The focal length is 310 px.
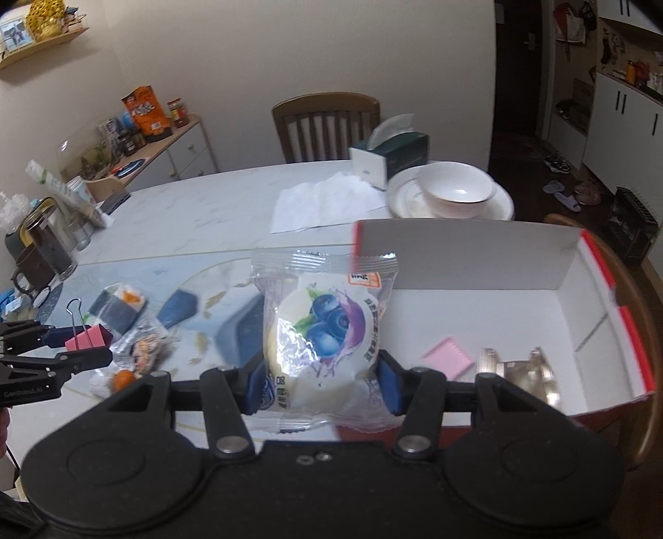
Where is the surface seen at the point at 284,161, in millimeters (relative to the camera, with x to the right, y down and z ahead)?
(-180, -554, 1325)

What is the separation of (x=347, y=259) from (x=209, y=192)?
61.4cm

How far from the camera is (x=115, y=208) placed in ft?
2.44

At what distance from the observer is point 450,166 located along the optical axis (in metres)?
0.42

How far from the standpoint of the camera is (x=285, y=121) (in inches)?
46.11

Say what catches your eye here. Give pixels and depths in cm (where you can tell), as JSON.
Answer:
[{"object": "red box", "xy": [608, 290]}, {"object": "blueberry snack packet", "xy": [321, 328], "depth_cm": 12.7}]

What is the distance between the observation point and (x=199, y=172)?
1.24 m

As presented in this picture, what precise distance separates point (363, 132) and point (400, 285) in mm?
984

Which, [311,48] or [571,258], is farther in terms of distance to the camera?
[311,48]

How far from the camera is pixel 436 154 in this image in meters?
1.24

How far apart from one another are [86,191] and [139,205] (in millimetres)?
278

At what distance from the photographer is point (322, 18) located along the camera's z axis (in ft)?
2.79

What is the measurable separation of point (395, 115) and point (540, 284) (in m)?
1.06

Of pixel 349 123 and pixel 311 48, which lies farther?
pixel 349 123

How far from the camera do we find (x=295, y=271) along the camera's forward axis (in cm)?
15.0

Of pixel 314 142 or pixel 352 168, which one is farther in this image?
pixel 314 142

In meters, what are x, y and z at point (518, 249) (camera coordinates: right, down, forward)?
(0.228, -0.040, 0.310)

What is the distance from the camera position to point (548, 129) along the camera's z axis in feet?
6.88
